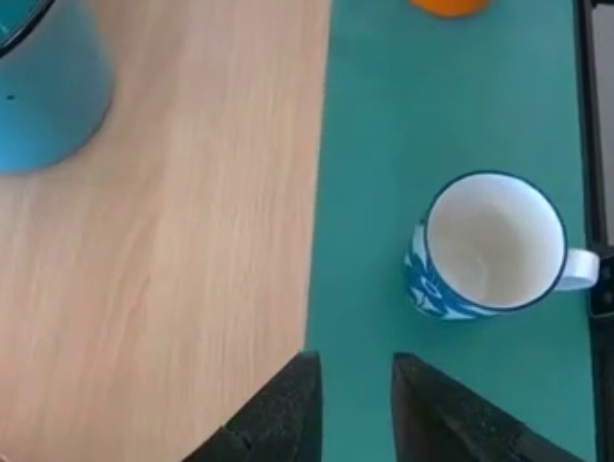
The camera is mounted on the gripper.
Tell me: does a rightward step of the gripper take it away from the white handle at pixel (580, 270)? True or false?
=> False.
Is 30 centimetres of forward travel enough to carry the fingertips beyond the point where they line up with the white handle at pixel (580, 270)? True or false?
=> True.
